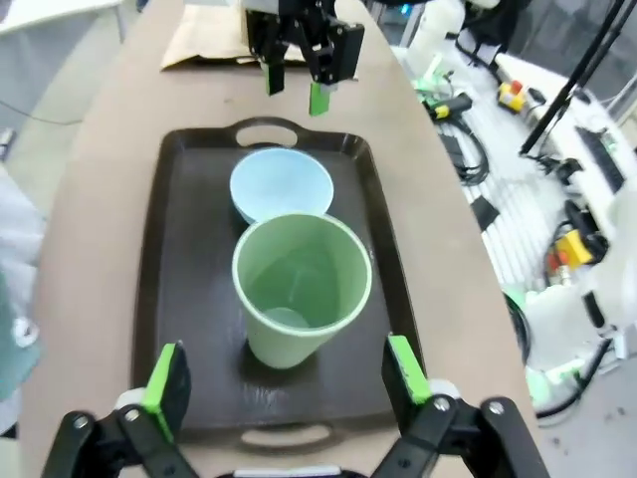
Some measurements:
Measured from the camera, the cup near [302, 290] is 13.1 in away.
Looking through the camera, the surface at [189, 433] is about 11.4 in away.
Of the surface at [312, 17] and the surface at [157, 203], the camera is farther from the surface at [157, 203].
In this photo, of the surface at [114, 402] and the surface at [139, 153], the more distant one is the surface at [139, 153].
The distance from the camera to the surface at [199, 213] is 16.5 in.
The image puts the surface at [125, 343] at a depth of 12.9 in.
